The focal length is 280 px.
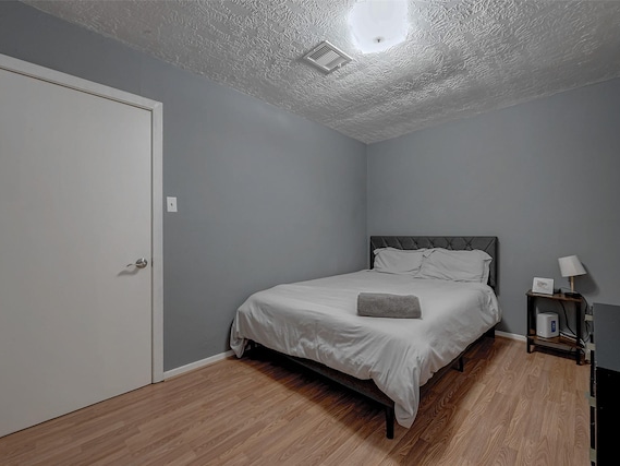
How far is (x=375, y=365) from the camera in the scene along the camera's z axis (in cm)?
162

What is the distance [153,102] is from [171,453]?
7.86ft

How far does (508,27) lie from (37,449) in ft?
12.6

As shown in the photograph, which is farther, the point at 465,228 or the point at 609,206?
the point at 465,228

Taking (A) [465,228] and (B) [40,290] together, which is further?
(A) [465,228]

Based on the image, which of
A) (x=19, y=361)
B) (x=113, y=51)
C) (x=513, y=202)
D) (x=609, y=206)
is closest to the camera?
(x=19, y=361)

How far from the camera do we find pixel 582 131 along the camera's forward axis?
2638 mm

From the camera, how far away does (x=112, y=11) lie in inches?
72.1

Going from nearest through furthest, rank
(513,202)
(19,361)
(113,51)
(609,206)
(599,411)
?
(599,411) < (19,361) < (113,51) < (609,206) < (513,202)

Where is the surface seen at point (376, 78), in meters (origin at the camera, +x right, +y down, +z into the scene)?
(0.61, -1.41, 2.54)

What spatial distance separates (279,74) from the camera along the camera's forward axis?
252 cm

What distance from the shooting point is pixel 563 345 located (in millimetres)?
2599

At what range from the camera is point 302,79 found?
2579 mm

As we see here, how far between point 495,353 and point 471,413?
120 centimetres

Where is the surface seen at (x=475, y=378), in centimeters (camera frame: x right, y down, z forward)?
(135, 117, 222)

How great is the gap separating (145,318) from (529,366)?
3.26 metres

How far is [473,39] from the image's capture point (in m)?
1.98

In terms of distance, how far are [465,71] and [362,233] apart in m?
2.47

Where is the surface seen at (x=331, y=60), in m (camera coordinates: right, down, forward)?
(0.18, -1.38, 2.25)

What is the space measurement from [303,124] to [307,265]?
1.74m

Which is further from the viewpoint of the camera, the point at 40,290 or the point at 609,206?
the point at 609,206

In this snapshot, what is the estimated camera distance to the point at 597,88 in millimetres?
2544

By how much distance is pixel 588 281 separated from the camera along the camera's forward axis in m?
2.60
